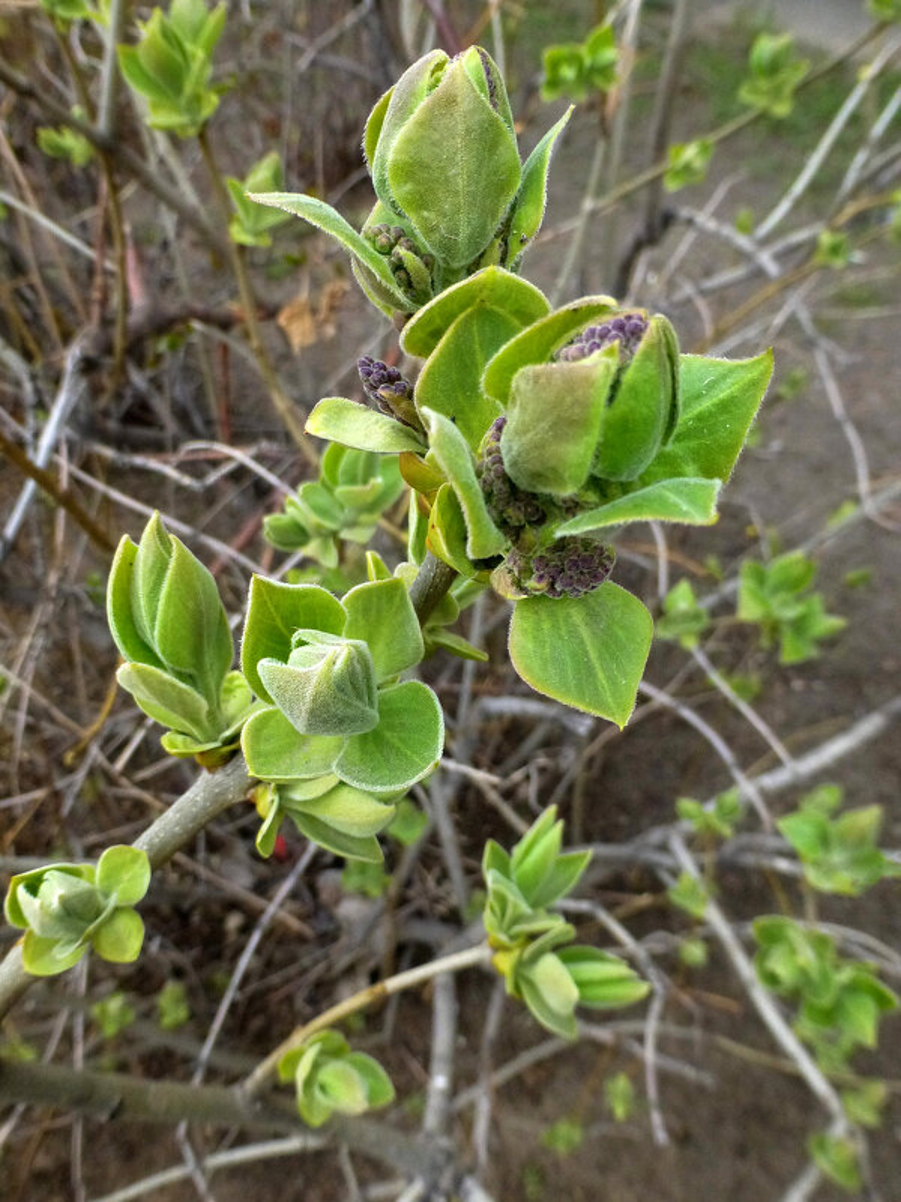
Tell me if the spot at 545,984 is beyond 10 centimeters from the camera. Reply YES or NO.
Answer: YES
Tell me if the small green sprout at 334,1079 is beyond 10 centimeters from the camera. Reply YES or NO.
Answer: YES
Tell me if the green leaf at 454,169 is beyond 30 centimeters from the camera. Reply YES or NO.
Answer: NO
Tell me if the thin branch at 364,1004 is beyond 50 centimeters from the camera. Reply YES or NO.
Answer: NO
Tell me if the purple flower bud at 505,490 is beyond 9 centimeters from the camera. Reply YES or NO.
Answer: YES
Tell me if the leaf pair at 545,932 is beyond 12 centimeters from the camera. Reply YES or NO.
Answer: YES
